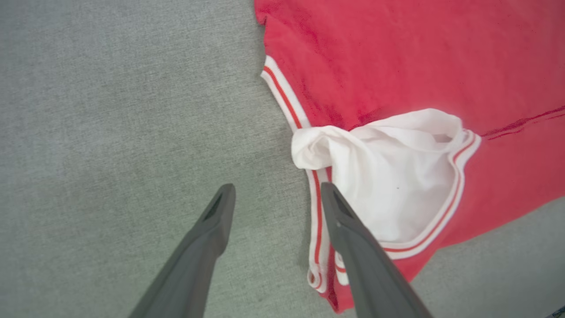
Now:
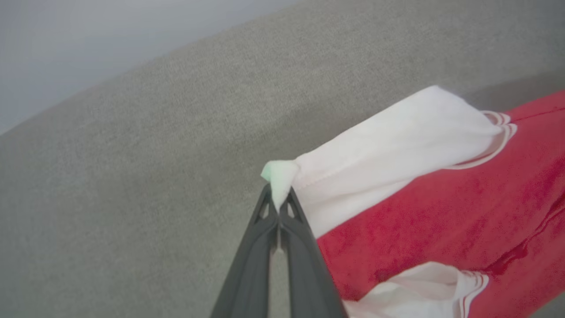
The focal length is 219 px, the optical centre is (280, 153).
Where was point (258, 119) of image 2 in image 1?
hidden
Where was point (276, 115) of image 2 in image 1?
hidden
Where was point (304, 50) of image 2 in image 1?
out of view
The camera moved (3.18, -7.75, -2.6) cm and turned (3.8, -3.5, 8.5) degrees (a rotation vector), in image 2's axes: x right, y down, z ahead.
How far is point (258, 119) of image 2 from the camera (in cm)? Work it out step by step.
Match in image 1: hidden, so can't triangulate
Depth by eye ≈ 24.6 cm
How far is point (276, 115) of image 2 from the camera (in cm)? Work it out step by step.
Match in image 1: hidden, so can't triangulate
Depth by eye ≈ 24.7 cm
